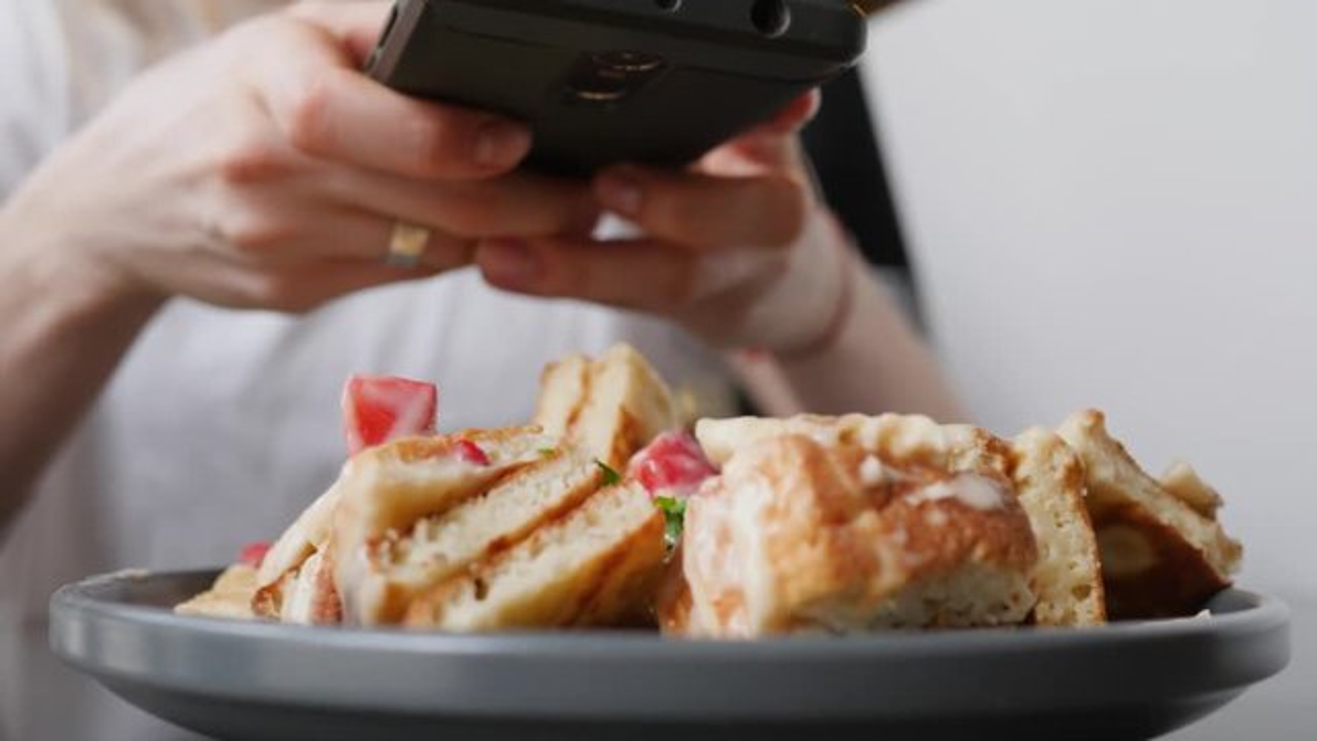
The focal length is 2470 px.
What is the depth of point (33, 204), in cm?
81.2
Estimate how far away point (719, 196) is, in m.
0.758
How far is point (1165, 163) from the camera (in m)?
0.899
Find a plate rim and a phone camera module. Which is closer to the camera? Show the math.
Plate rim: pixel (657, 653), depth ≈ 40.4 cm
Phone camera module: pixel (612, 77), depth ≈ 62.7 cm
Compare the depths: 40.4 < 62.7
Answer: plate rim
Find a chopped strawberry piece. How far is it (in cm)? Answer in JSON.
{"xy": [385, 410], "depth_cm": 49.7}
